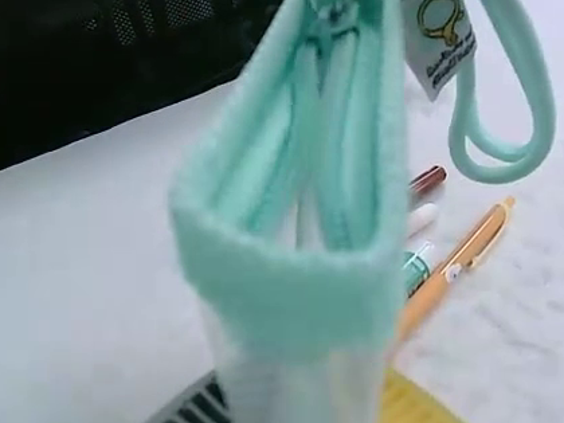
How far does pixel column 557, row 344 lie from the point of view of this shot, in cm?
Measured from the camera, pixel column 557, row 344 is 29 cm away.

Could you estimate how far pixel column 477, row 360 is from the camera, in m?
The distance between the lens and pixel column 477, row 360 is 0.29 m.

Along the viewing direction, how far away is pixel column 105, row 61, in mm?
From the lens, pixel column 105, row 61 is about 676 mm away.

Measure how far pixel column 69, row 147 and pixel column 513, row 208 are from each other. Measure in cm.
Pixel column 69, row 147 and pixel column 513, row 208 are 35 cm apart.

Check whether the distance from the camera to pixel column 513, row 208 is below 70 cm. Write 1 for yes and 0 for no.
1

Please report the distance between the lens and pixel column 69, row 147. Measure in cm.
The distance between the lens and pixel column 69, row 147 is 51 cm.

